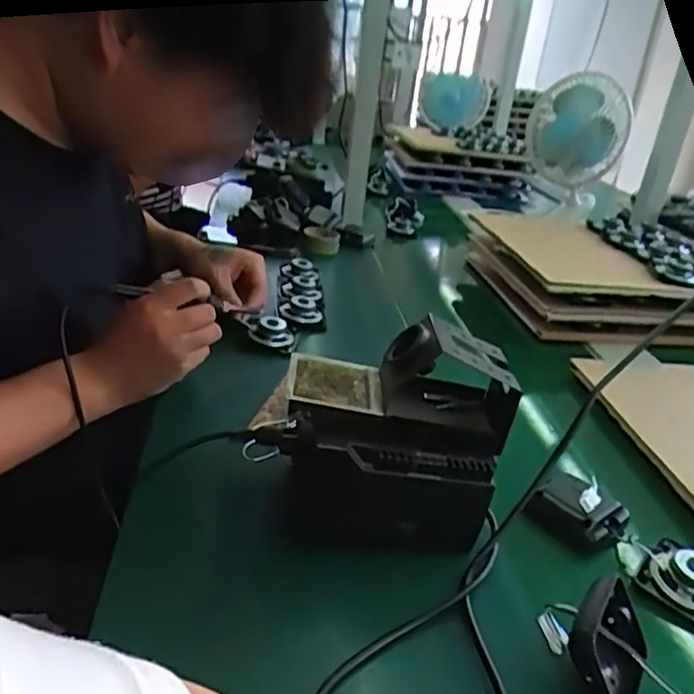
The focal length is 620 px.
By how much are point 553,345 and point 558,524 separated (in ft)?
1.184

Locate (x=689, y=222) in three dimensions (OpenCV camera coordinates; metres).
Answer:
(0.676, -0.247, 1.226)

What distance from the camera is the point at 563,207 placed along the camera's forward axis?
137.2 cm

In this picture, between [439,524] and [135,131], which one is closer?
[439,524]

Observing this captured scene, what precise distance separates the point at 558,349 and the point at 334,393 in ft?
1.618

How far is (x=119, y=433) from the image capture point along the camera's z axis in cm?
63.6

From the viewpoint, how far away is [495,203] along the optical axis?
1.595 metres

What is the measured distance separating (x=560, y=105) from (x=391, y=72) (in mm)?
886

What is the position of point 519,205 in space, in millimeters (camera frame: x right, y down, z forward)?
(446, -364, 1601)

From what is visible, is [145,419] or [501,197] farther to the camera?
[501,197]

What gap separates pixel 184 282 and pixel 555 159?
95.6cm

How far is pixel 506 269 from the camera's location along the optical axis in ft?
3.019

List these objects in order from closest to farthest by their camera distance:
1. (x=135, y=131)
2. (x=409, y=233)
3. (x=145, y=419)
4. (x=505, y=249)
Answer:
(x=135, y=131) → (x=145, y=419) → (x=505, y=249) → (x=409, y=233)

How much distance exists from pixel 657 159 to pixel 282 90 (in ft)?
3.073

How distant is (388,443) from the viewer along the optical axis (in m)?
0.436

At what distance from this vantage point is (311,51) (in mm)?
607

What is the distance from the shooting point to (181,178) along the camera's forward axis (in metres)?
0.793

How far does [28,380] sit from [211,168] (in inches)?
13.78

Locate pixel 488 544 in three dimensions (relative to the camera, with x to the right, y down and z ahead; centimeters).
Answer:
(10.7, 14.9, 46.8)

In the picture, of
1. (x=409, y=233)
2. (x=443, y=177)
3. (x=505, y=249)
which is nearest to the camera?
(x=505, y=249)

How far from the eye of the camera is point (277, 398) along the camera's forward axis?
0.626m

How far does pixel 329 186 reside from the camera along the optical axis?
1.278 meters

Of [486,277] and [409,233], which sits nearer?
[486,277]
